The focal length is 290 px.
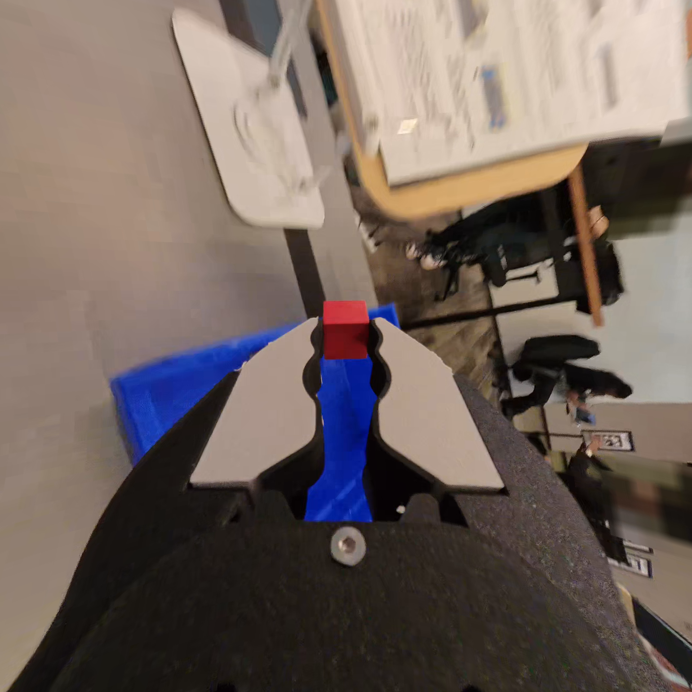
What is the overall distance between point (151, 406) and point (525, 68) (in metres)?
0.437

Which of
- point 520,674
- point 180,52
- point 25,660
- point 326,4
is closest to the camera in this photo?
point 520,674

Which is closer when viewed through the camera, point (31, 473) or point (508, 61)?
point (31, 473)

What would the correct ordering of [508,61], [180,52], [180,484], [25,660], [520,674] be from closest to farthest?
1. [520,674]
2. [180,484]
3. [25,660]
4. [508,61]
5. [180,52]

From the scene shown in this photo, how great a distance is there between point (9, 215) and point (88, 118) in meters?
0.108

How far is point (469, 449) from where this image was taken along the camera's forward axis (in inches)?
2.76

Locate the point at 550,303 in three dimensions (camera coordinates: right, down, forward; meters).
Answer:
(1.092, -0.227, 1.553)

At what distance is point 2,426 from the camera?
0.607 ft

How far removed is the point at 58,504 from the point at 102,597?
0.759ft

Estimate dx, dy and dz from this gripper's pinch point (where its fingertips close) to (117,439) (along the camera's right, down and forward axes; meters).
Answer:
(-0.180, 0.084, 0.085)

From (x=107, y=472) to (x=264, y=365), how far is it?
0.219 m

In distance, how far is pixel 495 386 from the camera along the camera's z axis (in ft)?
12.312

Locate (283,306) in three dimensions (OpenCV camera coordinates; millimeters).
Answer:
(-80, -50, 373)

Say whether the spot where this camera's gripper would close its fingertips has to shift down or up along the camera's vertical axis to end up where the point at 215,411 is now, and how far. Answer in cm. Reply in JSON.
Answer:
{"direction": "down", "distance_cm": 2.8}

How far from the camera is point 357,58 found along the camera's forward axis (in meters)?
0.235

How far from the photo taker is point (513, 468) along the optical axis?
66 mm

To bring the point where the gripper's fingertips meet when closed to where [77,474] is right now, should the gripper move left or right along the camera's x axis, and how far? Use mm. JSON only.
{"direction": "left", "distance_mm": 193}

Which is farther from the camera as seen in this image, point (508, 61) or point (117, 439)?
point (508, 61)

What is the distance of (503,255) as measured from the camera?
8.412 ft

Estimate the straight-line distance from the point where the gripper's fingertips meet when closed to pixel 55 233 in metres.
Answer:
0.240

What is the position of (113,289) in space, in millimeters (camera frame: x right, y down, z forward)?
(-191, -46, 239)

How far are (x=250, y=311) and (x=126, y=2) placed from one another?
308 mm

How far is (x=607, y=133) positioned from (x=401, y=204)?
0.229 m

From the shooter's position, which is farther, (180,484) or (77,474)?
(77,474)

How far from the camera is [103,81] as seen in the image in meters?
0.252

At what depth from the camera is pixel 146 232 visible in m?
0.262

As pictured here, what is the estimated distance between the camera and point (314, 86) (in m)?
0.486
